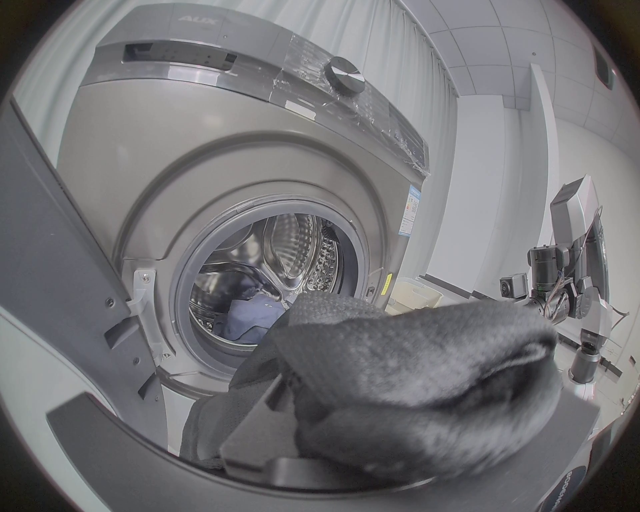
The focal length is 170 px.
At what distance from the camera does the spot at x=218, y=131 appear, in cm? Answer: Approximately 12.4 cm
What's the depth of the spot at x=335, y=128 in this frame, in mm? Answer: Approximately 185 mm
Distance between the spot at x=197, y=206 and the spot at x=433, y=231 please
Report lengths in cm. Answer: Approximately 244.5 cm
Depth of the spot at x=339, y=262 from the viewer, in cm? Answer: Approximately 37.1 cm
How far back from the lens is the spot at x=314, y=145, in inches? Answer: Approximately 7.3 in
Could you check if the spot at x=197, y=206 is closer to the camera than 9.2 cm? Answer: No
